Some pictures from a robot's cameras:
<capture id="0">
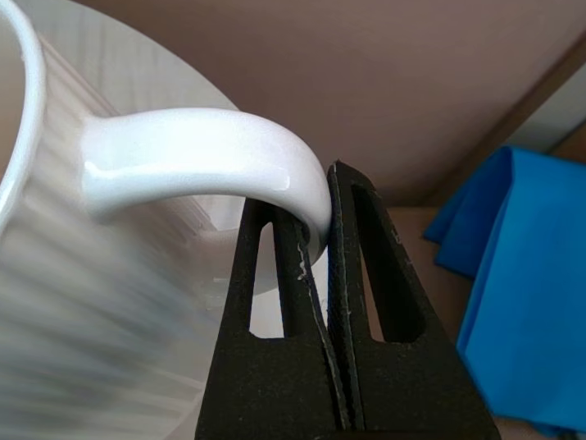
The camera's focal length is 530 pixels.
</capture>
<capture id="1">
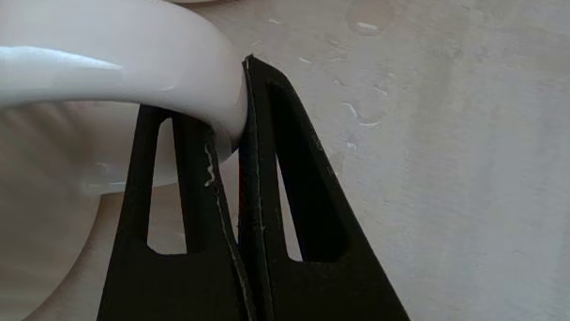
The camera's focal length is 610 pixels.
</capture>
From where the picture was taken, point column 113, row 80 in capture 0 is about 13 inches away.
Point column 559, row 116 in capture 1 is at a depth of 6 inches.
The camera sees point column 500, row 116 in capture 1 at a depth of 6 inches.
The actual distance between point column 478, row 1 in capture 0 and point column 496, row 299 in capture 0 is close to 10 inches.
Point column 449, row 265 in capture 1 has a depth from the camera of 6 inches.
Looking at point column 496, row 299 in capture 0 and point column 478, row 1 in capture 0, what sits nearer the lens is point column 478, row 1 in capture 0.
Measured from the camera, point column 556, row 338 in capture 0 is 19 inches away.
